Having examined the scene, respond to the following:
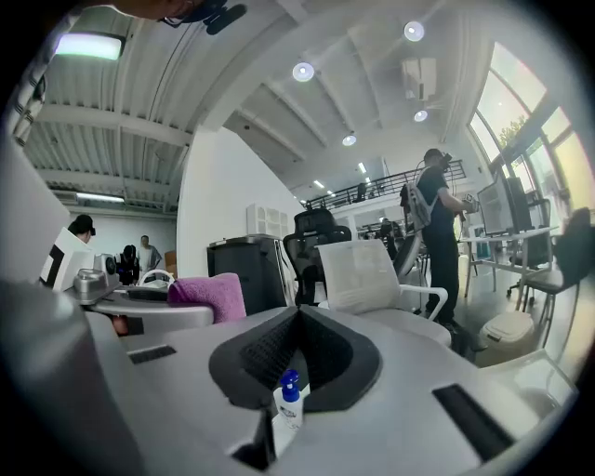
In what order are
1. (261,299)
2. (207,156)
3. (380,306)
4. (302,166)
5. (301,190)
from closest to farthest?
(380,306), (261,299), (207,156), (302,166), (301,190)

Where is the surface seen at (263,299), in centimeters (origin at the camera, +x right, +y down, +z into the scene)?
(-26.8, 48.7, 101.6)

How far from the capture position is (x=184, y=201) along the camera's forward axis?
1001 millimetres

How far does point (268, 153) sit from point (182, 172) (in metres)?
4.431

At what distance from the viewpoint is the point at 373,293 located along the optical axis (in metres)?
0.729

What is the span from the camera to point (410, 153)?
159.46 inches

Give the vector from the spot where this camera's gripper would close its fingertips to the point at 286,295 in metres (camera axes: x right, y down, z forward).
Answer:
(-0.102, 0.497, 1.157)

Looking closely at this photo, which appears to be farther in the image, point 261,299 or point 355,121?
point 355,121

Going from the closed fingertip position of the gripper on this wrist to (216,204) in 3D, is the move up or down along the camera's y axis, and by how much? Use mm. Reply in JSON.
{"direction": "up", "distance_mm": 574}

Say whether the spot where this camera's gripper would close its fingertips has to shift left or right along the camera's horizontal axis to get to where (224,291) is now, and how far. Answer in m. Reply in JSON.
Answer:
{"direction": "left", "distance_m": 0.067}

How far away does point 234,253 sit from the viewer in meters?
1.061

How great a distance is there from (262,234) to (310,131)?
18.799ft

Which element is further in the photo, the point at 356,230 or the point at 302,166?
the point at 302,166

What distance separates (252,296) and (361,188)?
5.725m

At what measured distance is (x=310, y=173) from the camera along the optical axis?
20.704ft

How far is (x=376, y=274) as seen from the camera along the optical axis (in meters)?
0.762

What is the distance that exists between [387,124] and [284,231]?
5.713m

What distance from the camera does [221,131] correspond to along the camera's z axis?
224.4cm

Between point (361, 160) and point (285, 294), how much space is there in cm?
628.3

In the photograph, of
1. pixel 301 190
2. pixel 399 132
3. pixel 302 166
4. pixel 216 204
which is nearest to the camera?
pixel 216 204

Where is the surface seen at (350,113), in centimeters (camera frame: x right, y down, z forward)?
(193.4, -452.7, 403.2)

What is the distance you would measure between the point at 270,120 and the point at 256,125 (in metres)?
0.554

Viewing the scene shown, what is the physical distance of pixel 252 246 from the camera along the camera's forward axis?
106.2cm

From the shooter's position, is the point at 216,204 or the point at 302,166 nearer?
the point at 216,204

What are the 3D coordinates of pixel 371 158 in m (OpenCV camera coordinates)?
(3.100, -3.326, 5.150)

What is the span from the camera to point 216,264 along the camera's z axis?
113.6cm

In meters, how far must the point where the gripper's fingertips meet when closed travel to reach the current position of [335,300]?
0.671
